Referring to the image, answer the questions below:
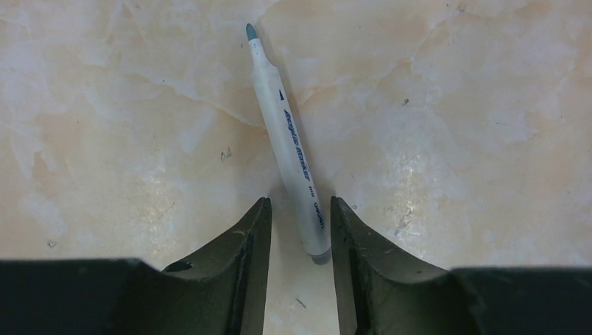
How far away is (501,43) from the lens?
0.455ft

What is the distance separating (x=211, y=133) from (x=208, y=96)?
0.017 m

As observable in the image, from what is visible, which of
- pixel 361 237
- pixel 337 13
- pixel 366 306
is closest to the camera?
pixel 366 306

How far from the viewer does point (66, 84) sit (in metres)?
0.149

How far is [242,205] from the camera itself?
0.154m

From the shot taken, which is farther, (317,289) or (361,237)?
(317,289)

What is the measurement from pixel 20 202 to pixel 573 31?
27.1 centimetres

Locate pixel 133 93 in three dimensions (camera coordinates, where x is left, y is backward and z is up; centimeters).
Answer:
(7.6, -14.8, 3.5)

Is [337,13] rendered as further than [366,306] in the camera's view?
Yes

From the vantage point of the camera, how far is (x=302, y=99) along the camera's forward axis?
0.478 ft

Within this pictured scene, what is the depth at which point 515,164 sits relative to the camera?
146mm

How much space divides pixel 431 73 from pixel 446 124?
0.081 feet

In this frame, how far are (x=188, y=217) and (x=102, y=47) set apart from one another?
3.47 inches

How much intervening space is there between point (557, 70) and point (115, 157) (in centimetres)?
20.8

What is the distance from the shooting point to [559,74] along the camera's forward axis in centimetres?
14.0

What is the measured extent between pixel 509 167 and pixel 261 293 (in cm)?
12.6

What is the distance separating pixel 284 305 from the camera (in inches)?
6.34

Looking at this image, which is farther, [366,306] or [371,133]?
[371,133]

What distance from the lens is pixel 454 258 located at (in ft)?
0.505

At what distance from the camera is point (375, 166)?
0.149 meters

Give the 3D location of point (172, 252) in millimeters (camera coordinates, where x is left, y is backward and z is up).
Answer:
(61, -159, -42)

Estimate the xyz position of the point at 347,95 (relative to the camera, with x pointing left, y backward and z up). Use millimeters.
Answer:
(-24, -145, 33)

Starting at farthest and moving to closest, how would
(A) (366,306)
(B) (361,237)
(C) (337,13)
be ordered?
(C) (337,13) → (B) (361,237) → (A) (366,306)
